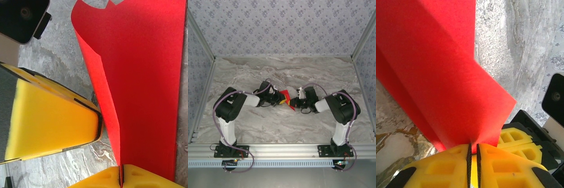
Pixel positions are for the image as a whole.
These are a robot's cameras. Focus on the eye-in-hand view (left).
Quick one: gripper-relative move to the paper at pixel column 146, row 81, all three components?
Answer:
Right: 0.014 m, up: 0.044 m, forward: 0.024 m
